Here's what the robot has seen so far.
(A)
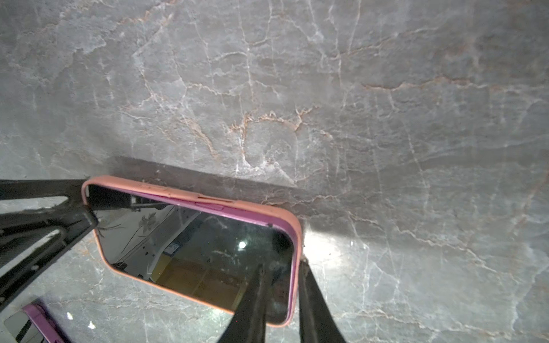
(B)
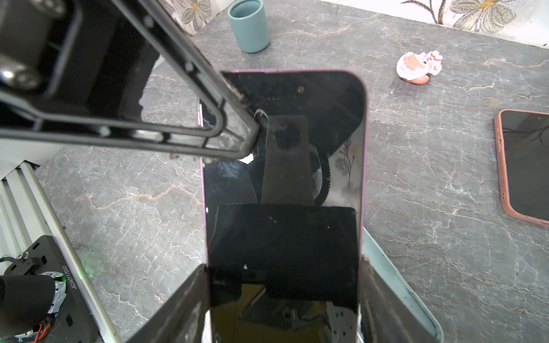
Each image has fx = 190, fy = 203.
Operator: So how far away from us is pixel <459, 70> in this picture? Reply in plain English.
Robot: Maybe 0.333 m.
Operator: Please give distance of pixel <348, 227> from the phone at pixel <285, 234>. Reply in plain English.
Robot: Close to 0.027 m.
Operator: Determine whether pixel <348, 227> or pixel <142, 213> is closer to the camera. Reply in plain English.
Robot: Pretty sure it's pixel <348, 227>.
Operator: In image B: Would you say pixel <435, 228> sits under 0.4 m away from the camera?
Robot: yes
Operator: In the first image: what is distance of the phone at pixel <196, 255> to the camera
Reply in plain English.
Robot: 0.129 m or so.
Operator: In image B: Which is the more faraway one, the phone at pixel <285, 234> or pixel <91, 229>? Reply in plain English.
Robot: Pixel <91, 229>.
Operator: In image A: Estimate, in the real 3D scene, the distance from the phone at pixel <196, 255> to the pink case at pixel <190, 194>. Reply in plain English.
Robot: About 0.041 m apart.
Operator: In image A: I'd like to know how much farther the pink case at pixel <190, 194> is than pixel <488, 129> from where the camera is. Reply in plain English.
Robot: by 0.034 m
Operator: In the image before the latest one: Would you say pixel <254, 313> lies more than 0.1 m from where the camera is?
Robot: no
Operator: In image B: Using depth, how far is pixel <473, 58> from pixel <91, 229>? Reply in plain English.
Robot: The distance is about 0.708 m.
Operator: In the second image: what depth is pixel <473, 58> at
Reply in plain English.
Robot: Close to 0.339 m.
